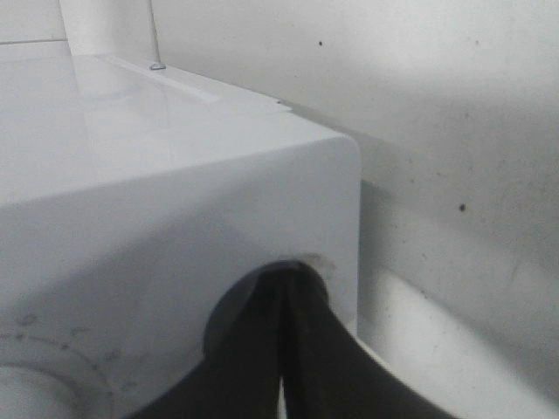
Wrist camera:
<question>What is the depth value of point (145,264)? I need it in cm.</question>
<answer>Around 8.8 cm</answer>
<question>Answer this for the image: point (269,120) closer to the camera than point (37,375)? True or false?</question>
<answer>False</answer>
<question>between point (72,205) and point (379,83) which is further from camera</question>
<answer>Point (379,83)</answer>
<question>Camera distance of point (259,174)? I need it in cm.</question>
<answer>Around 9.5 cm</answer>
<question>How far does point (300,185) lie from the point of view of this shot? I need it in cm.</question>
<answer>Around 10.1 cm</answer>
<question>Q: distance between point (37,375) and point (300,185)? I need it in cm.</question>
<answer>Around 6.4 cm</answer>
